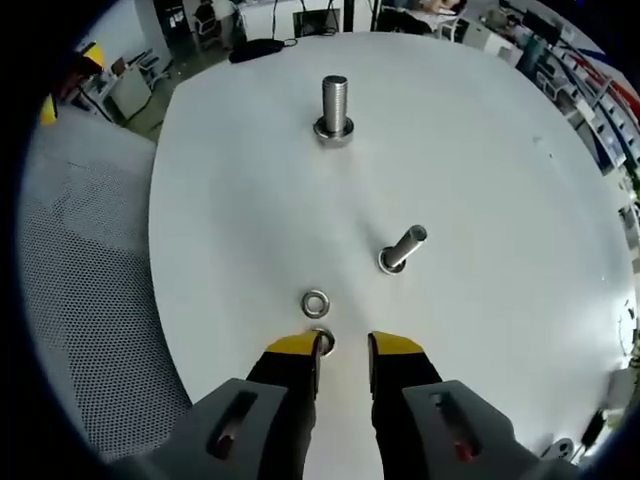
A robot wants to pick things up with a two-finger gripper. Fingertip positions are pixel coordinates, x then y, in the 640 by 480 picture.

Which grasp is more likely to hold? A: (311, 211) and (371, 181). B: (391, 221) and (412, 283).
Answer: B

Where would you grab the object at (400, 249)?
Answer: [[397, 226], [400, 278]]

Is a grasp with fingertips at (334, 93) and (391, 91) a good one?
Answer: No

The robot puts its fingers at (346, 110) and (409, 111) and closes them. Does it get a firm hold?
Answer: No

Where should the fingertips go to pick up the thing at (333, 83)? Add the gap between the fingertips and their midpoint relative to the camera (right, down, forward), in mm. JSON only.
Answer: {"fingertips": [[306, 112], [361, 108]], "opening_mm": 45, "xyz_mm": [-1, -106, 150]}

